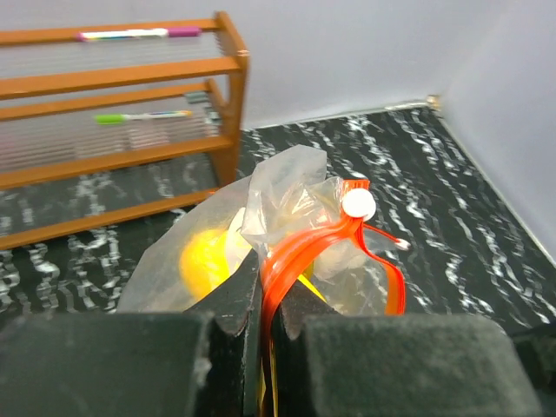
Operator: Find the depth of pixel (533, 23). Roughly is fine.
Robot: Close to 28 inches.
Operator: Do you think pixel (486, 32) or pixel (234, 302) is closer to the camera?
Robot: Pixel (234, 302) is nearer.
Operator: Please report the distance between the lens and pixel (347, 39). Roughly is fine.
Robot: Its depth is about 27 inches.
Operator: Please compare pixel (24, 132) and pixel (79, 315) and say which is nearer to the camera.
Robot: The nearer one is pixel (79, 315).
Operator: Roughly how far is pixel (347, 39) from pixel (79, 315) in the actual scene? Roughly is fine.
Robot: Close to 30 inches.
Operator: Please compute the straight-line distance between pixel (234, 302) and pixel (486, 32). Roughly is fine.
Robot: Straight line: 39 inches.
